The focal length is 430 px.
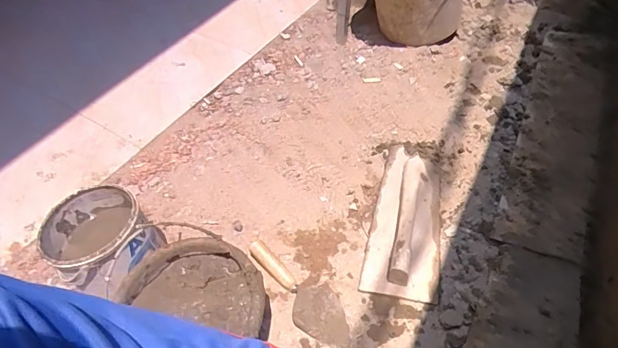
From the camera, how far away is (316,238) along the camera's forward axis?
0.915 meters

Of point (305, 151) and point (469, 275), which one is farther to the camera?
point (305, 151)

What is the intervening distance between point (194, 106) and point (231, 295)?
691 millimetres

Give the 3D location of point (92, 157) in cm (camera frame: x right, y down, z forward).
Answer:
(-58.3, -4.3, 114.6)

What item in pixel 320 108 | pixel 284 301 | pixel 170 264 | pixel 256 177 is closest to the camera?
pixel 170 264

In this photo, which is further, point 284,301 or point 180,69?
point 180,69

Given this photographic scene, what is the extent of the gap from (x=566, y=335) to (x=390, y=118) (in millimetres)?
634

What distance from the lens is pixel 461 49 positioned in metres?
1.319

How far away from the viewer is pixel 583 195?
92.8 cm

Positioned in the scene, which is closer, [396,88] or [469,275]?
[469,275]

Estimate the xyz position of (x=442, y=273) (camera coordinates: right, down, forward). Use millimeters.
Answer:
(268, 200, 851)

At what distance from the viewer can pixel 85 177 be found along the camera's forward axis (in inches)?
43.30

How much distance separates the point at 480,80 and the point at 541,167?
1.106 ft

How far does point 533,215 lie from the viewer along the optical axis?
2.990ft

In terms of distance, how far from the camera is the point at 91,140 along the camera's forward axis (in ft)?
3.840

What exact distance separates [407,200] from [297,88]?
0.520 metres

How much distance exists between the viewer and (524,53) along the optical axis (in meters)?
1.279

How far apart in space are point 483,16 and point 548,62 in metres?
0.266

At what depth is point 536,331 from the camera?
74.5 centimetres

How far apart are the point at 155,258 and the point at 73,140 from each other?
628 mm

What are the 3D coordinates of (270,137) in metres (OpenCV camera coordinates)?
(-0.101, -0.097, 1.127)

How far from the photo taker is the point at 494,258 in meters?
0.860

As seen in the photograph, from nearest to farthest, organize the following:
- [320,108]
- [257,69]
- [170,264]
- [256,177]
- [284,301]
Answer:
[170,264] < [284,301] < [256,177] < [320,108] < [257,69]
